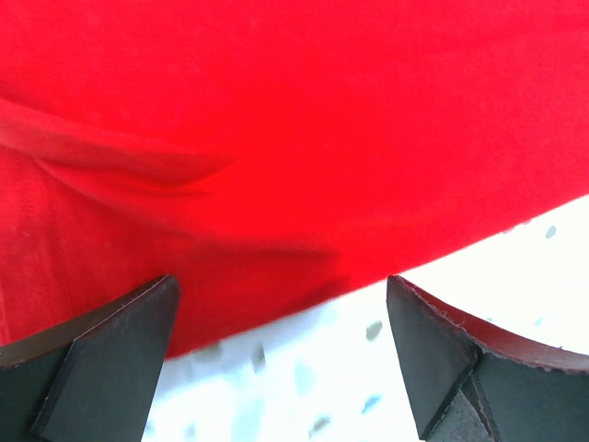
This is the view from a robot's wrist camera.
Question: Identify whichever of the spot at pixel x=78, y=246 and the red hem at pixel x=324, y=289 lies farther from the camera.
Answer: red hem at pixel x=324, y=289

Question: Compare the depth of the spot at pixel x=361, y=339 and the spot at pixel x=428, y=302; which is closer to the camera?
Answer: spot at pixel x=428, y=302

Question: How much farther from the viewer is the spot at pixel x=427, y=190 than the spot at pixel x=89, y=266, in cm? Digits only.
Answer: 5.1

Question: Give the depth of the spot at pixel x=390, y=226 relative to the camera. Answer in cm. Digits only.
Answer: 18.0

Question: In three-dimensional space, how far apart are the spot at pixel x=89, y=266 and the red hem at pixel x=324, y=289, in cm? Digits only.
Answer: 10.2

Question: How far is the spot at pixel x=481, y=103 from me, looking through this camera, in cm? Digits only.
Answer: 19.9

